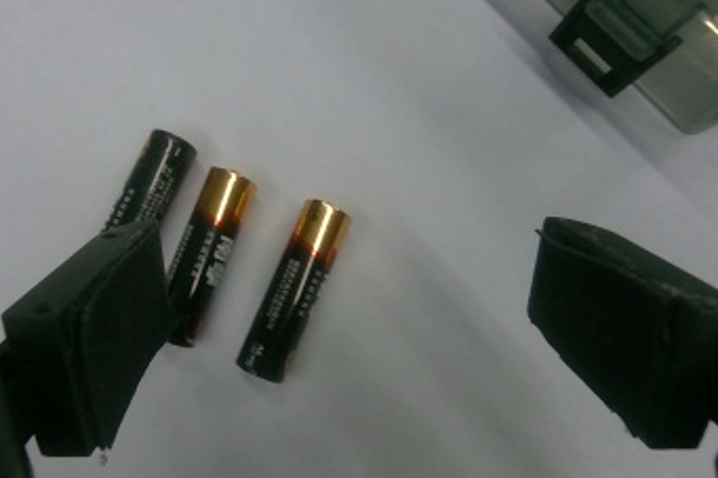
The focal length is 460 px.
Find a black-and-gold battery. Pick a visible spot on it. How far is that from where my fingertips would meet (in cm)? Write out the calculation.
Where the fingertips would meet: at (351, 279), depth ≈ 11.2 cm
Black-and-gold battery: at (228, 192), depth ≈ 12.6 cm
Forward = object depth − fingertip depth = 12.6 − 11.2 = 1.4 cm
Right of the fingertips ≈ -3.3 cm
Down from the fingertips ≈ -2.3 cm
Total distance = √(forward² + right² + down²) = √(1.4² + (-3.3)² + (-2.3)²) = 4.3 cm
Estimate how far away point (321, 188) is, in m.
0.14
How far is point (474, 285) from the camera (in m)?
0.13
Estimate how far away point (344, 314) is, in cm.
13.3
